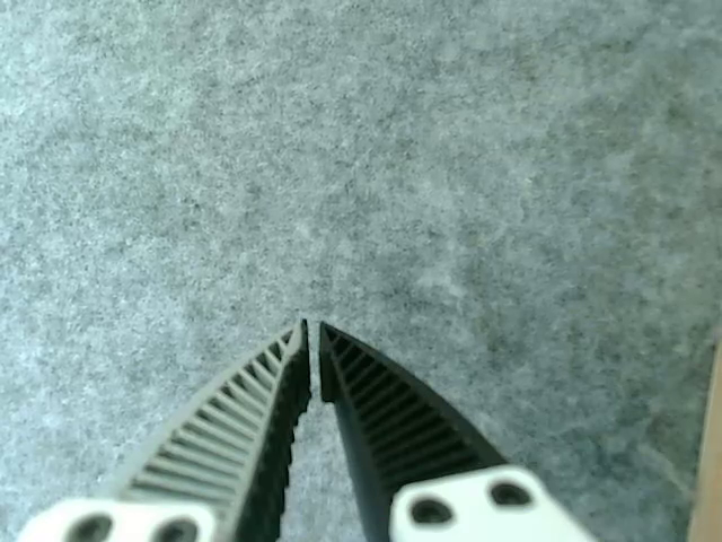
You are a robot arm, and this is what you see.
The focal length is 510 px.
1. Depth check: which is nearer the camera, the surface at <244, 412> or the surface at <526, 215>? Reply in plain English.
It's the surface at <244, 412>.
2. In three-dimensional space, how far apart are the surface at <123, 454> and the surface at <287, 119>? In mm, please. Reply in plain English.
Roughly 126 millimeters.
3. distance from the surface at <377, 68> to the surface at <551, 299>? In mm, please. Reply in plain English.
Just about 95 millimeters.
4. what is distance between the surface at <244, 412> and the surface at <526, 215>
In mm, please. Reply in plain English.
Just about 105 millimeters.
5. Find the depth of the surface at <123, 454>. In mm, please. Reply in plain English.
171 millimeters.
